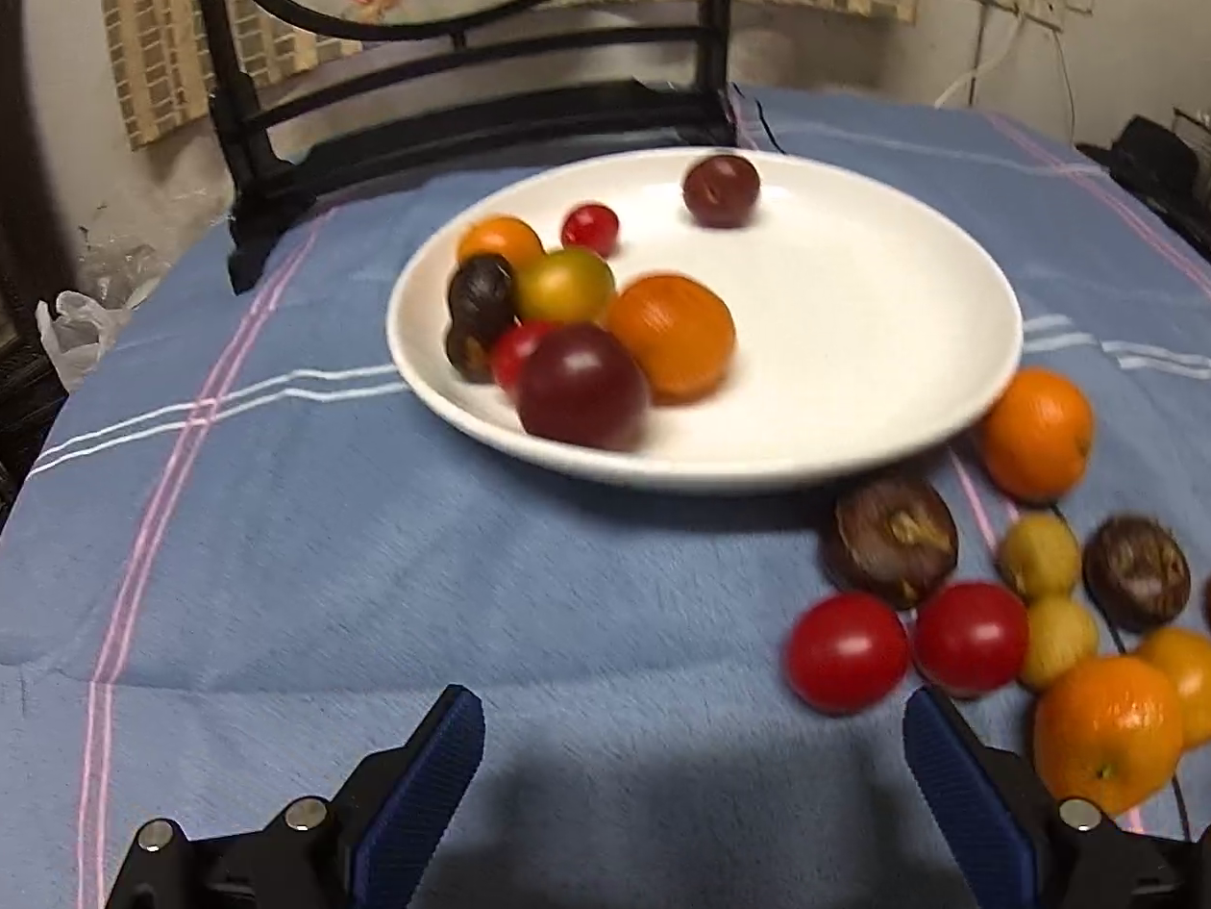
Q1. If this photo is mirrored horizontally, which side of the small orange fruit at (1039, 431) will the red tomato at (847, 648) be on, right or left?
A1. right

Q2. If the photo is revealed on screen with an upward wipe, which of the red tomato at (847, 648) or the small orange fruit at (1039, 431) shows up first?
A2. the red tomato

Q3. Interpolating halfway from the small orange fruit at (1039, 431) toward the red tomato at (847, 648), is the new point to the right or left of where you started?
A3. left

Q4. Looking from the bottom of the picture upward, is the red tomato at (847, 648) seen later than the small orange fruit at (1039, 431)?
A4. no

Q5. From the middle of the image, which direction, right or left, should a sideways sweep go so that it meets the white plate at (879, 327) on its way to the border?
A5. right

